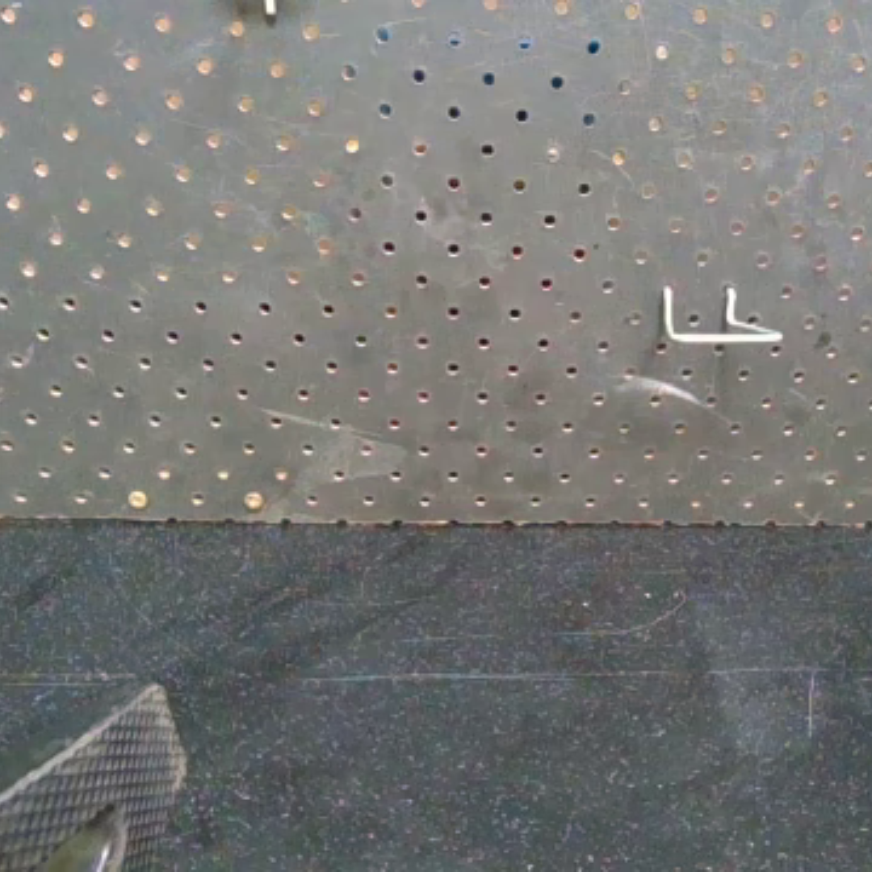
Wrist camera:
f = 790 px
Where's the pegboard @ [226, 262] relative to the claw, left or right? left
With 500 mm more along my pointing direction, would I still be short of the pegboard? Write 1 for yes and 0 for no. 0
